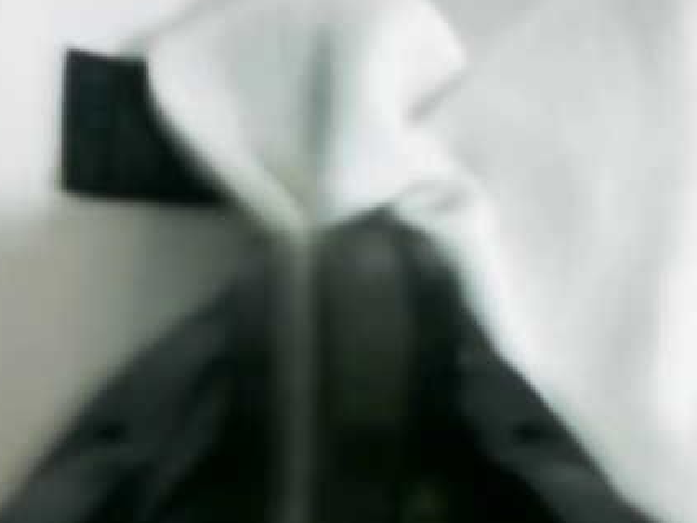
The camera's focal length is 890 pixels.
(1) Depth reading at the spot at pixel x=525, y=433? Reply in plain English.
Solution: Somewhere near 0.084 metres.
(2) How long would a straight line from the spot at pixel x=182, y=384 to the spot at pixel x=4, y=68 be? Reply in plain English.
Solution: I get 0.044 metres.
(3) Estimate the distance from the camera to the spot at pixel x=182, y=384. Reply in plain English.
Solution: Roughly 0.089 metres.
